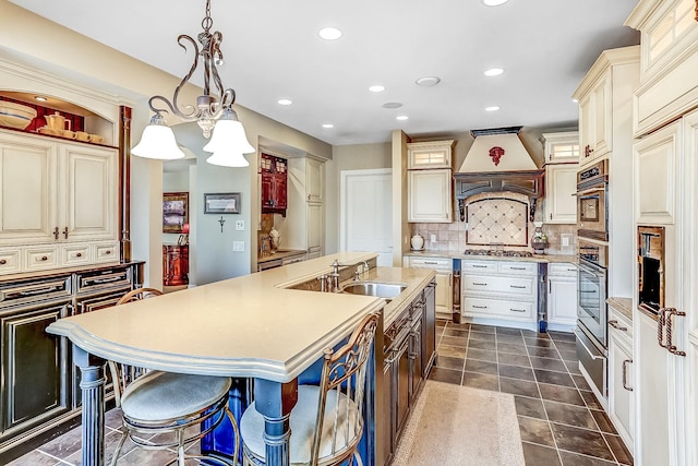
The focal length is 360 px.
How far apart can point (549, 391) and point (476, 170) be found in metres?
2.94

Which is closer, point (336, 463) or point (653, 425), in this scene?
point (336, 463)

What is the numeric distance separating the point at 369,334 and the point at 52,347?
2.27 metres

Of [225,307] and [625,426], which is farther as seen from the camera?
[625,426]

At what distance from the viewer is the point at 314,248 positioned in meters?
5.75

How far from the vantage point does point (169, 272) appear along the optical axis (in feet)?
21.9

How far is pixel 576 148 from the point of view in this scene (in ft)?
14.9

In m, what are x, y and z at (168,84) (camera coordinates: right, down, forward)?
(-1.56, -1.28, 3.11)

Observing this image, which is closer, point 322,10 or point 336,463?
point 336,463

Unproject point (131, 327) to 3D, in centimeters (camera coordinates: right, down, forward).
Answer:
(-77, 33, 127)

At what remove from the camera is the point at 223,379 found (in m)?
1.57

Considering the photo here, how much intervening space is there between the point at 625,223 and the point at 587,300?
0.76 metres

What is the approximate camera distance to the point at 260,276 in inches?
96.8

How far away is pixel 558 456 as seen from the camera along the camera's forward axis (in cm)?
214

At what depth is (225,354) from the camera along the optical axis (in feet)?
3.46

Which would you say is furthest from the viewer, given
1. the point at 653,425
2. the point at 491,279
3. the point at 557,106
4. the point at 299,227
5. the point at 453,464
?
the point at 299,227

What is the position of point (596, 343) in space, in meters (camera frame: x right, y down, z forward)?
(1.80, 0.80, 2.62)

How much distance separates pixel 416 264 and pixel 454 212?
1027 mm

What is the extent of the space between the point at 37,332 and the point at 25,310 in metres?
0.17

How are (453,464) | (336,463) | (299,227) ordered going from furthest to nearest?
1. (299,227)
2. (453,464)
3. (336,463)

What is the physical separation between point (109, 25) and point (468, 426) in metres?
3.51

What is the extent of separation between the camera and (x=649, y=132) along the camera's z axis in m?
1.65

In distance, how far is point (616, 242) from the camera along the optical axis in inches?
92.0
